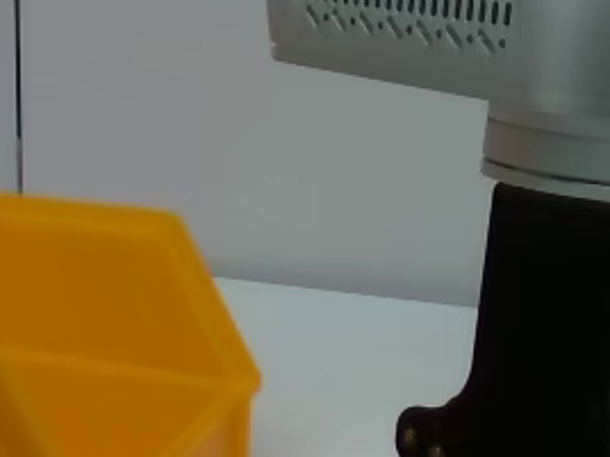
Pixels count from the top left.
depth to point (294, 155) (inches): 33
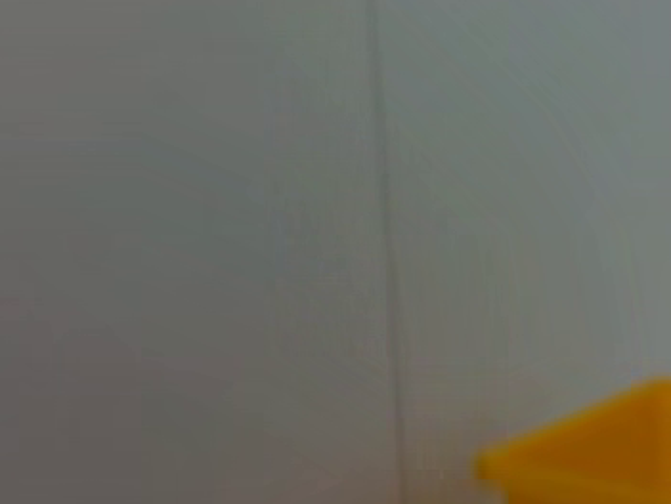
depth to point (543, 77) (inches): 22
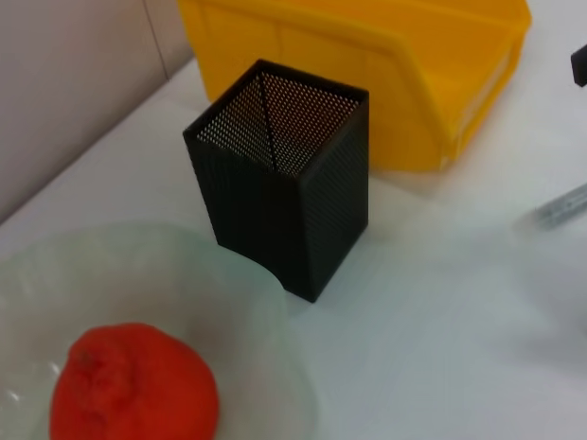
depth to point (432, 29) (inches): 18
